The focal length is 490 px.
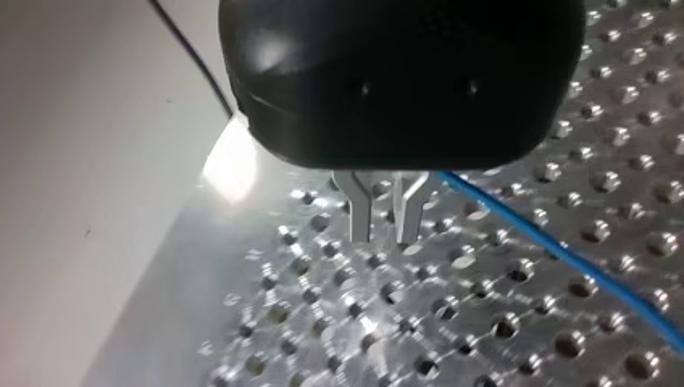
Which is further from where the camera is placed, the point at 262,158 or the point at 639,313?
the point at 262,158

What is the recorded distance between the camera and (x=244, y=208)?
225 mm

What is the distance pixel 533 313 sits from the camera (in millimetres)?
165

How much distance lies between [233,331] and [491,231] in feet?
0.356

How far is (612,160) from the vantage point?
18.3 centimetres

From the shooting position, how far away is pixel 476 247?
7.16 inches

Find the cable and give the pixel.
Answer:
(565, 258)

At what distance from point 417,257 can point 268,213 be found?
72mm

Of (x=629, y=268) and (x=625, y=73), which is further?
(x=625, y=73)

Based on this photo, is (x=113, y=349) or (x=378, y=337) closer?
(x=378, y=337)

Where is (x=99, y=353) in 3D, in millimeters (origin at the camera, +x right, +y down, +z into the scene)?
(-109, 64, 216)

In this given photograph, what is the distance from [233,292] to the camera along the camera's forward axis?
0.676ft

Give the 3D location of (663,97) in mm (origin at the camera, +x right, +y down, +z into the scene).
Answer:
(121, -43, 188)

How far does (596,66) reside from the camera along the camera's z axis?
0.667 ft

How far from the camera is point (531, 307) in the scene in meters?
0.166

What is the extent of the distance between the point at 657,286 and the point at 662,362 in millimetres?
24

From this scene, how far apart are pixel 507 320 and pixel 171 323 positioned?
13.6 centimetres

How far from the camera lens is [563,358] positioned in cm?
15.5
